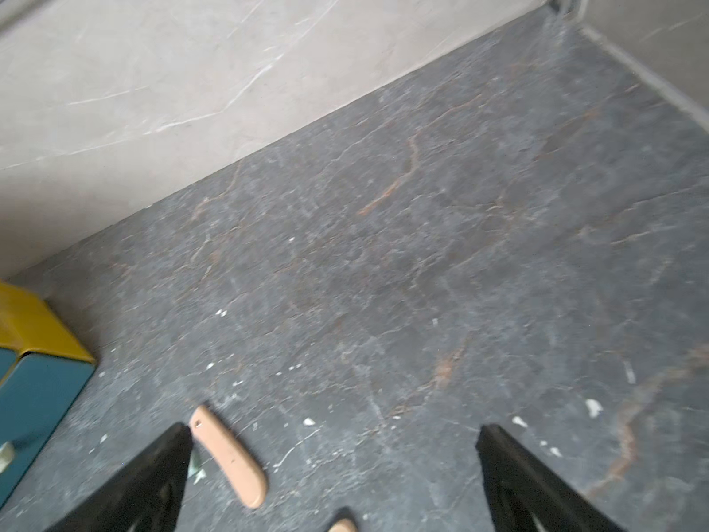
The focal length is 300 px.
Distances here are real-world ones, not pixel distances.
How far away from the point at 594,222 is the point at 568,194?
0.03 metres

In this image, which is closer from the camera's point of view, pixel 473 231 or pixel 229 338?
pixel 473 231

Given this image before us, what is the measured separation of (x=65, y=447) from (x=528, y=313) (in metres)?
0.48

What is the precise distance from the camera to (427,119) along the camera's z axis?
1.146 feet

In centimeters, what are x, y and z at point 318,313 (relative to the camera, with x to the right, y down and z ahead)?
(-3.6, 4.3, 28.9)

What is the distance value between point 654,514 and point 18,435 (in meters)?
0.52

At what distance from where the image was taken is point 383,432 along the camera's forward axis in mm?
235

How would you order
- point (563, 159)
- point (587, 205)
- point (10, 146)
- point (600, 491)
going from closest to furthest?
point (600, 491) < point (587, 205) < point (563, 159) < point (10, 146)

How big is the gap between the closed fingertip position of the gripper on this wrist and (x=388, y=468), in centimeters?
16.1

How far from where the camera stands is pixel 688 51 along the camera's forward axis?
1.007 feet

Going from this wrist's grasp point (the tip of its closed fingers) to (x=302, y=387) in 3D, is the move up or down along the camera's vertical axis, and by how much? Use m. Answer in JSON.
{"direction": "down", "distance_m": 0.051}

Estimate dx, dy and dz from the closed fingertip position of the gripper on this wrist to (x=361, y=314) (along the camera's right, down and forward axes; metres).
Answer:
(0.010, -0.009, 0.182)

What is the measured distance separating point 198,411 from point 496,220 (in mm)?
326

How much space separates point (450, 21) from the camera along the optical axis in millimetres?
375

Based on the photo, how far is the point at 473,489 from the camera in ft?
0.68

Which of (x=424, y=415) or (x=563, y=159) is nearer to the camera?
(x=424, y=415)

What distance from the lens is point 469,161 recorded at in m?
0.31

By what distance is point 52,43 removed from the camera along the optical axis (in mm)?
278

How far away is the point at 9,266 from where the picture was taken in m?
0.46

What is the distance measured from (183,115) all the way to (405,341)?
0.37 m

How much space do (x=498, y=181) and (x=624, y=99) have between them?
134 millimetres

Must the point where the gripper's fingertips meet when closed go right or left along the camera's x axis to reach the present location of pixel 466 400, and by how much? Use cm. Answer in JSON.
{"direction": "right", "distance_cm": 8.8}

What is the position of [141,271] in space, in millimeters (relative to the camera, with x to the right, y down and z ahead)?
(-283, 6, 380)

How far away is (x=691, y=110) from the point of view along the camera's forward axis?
0.900 ft

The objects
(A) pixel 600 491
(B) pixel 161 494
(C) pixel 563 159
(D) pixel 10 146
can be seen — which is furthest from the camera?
(D) pixel 10 146

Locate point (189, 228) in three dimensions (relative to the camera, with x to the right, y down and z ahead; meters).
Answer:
(-0.221, -0.047, 0.386)
